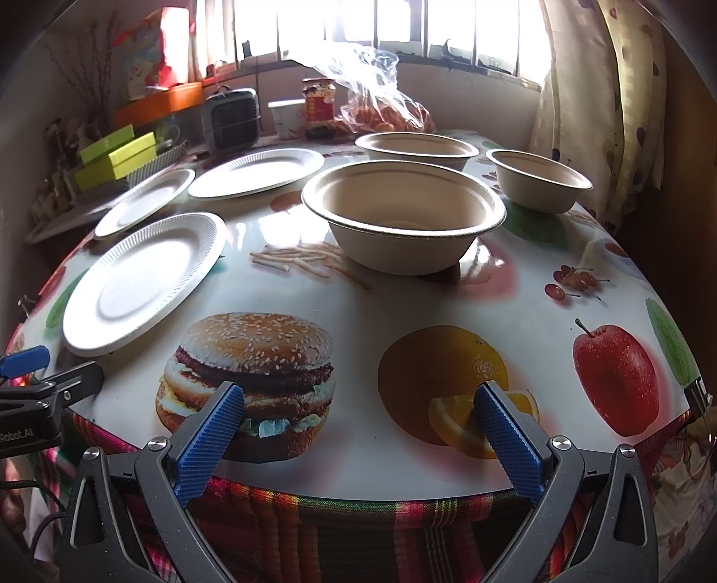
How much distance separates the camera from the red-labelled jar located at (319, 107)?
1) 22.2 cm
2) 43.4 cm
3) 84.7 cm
2

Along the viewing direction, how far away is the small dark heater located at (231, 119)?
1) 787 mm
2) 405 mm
2

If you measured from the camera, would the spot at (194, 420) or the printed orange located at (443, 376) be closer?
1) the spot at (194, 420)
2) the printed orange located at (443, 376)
1

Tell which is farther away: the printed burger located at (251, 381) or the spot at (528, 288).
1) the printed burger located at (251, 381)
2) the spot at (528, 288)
2

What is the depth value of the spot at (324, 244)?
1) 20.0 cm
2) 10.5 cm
1

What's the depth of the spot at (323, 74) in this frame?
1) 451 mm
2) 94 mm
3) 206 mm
1

